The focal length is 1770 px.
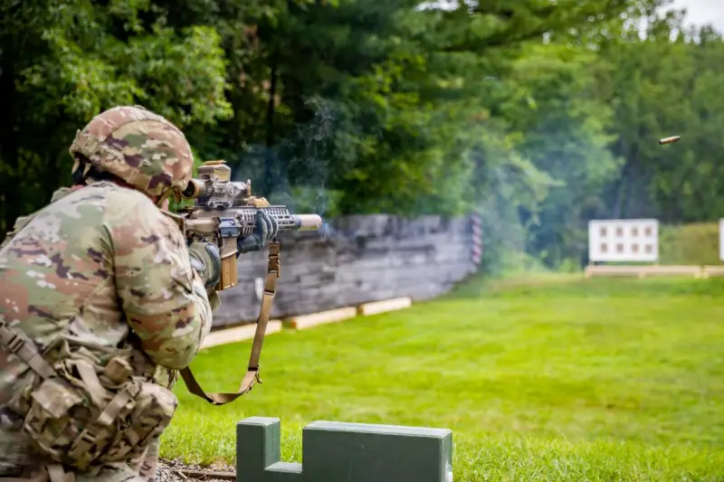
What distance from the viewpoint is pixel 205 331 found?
148 inches

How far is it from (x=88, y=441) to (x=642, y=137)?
380 inches

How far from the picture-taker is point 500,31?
47.3ft

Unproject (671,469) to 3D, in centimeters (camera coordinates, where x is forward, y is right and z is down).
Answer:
(716, 126, 93)

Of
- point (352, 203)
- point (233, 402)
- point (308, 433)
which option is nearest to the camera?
point (308, 433)

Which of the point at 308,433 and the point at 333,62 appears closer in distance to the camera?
the point at 308,433

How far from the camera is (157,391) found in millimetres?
3604

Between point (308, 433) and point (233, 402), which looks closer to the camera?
point (308, 433)

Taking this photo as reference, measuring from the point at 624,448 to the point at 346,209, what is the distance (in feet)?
19.5

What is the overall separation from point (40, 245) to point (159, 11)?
8.33m

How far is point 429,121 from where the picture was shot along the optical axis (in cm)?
1366

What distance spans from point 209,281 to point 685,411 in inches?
244

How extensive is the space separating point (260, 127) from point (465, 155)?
2227mm

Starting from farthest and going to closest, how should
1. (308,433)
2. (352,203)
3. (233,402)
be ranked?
(352,203) > (233,402) > (308,433)

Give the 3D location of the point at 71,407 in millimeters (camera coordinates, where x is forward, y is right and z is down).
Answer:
(3400, -560, 321)

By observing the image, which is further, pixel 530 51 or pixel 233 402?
pixel 530 51

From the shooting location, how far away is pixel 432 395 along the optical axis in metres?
11.6

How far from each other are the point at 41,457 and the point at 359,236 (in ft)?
34.6

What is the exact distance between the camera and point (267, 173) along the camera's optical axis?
12336mm

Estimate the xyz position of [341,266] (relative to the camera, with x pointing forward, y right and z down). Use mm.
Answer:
(13789, -159, 198)

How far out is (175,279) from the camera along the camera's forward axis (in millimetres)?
3518

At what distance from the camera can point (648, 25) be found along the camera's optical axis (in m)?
13.0

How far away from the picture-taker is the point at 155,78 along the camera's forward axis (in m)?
10.9
